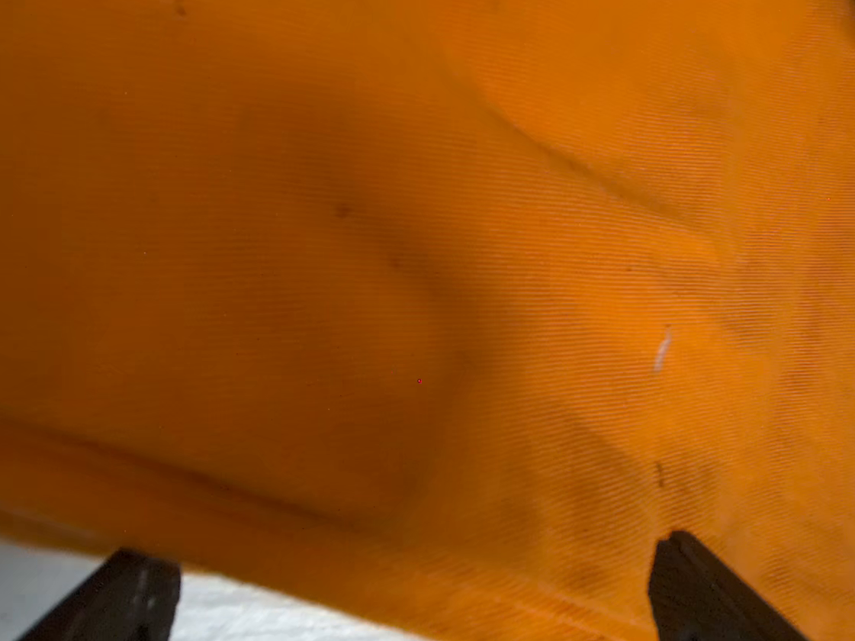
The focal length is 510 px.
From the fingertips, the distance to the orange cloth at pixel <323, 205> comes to 6.8 cm.
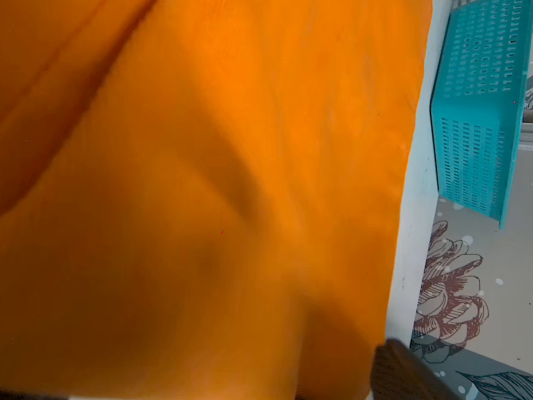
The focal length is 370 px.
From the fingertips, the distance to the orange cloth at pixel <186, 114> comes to 5.9 cm.
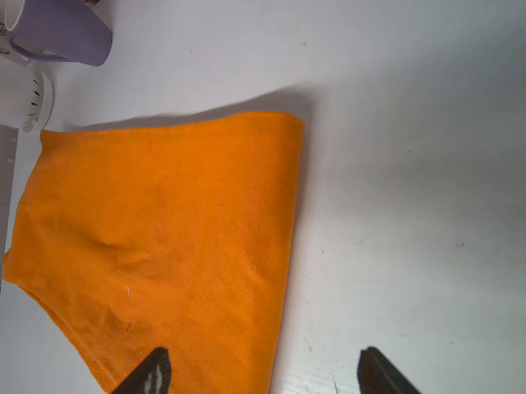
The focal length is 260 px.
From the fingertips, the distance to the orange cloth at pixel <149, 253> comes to 21.6 cm.
